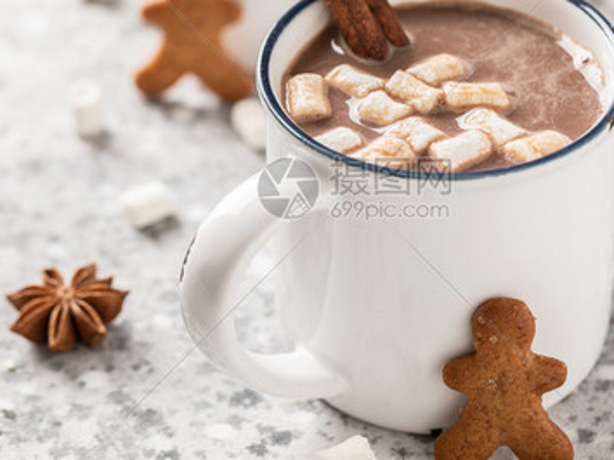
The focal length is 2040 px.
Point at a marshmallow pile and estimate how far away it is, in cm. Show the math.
Pixel: (410, 110)
Opposite edges: (288, 96), (569, 141)
Span in the image = √((569 - 288)² + (141 - 96)²) = 285 px
Physical span ≈ 6.4 cm
Depth = focal length · physical span / span in the image = 2040 · 6.4 / 285 = 45.8 cm
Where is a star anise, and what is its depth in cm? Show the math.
Pixel: (66, 309)
Opposite edges: (9, 327), (125, 295)
Span in the image = √((125 - 9)² + (327 - 295)²) = 120 px
Physical span ≈ 2.9 cm
Depth = focal length · physical span / span in the image = 2040 · 2.9 / 120 = 49.3 cm
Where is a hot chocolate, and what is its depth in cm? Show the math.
Pixel: (450, 89)
Opposite edges: (283, 96), (602, 82)
Span in the image = √((602 - 283)² + (96 - 82)²) = 319 px
Physical span ≈ 7.3 cm
Depth = focal length · physical span / span in the image = 2040 · 7.3 / 319 = 46.7 cm
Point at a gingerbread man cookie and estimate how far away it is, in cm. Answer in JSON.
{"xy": [503, 394], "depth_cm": 45.5}
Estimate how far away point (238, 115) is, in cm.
56.4
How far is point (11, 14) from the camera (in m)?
0.613
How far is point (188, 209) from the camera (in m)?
0.542
